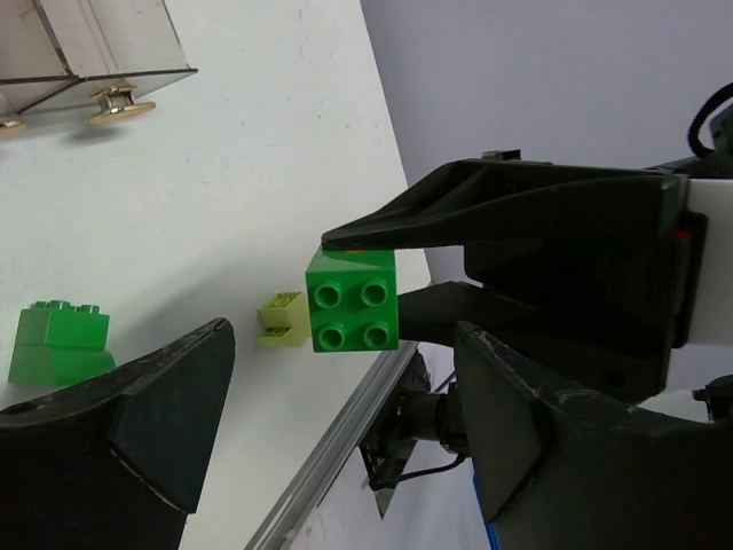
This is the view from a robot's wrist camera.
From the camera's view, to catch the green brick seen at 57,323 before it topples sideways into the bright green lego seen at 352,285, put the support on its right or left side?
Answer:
right
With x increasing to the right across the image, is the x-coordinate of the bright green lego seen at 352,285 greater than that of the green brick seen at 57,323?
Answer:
yes
